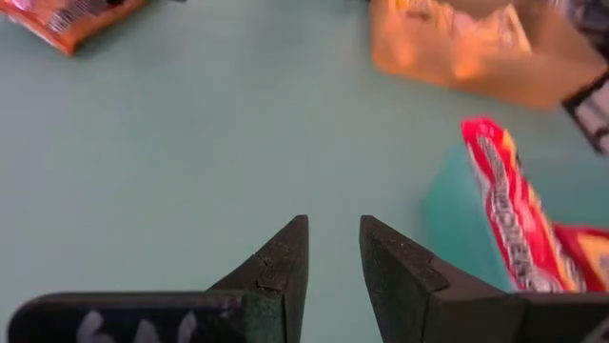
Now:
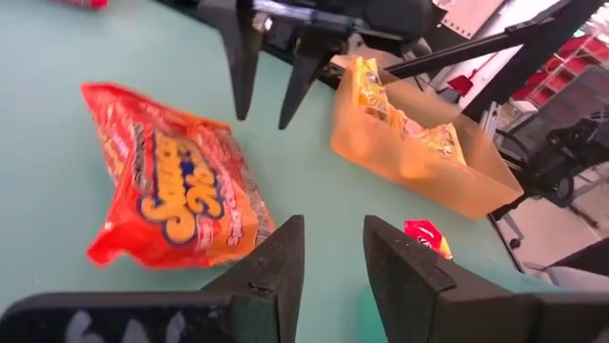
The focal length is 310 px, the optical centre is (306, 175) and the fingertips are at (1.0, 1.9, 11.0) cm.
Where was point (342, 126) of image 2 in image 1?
[381, 38]
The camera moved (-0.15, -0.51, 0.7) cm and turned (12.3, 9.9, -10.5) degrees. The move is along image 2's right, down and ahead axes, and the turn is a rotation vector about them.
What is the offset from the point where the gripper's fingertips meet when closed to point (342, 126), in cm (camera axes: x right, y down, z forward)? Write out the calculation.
In image 1: (381, 38)
Lens distortion: small
With the camera's turn undone = (381, 38) rotated by (-12.3, -9.9, 10.5) degrees = (339, 124)
Disparity in x = 339 − 342 = -3 px, too small to triangulate
Depth by eye ≈ 36.5 cm
Right of the camera = (x − centre x) × depth ÷ focal length = (342 − 306) × 36.5 ÷ 310 = 4.2 cm
Down from the camera = (y − centre y) × depth ÷ focal length = (126 − 175) × 36.5 ÷ 310 = -5.8 cm
Offset = (right, down, depth) − fingertips = (4.2, -5.8, 36.5) − (1.0, 1.9, 11.0) = (3.2, -7.7, 25.5) cm
Between the fingers? no
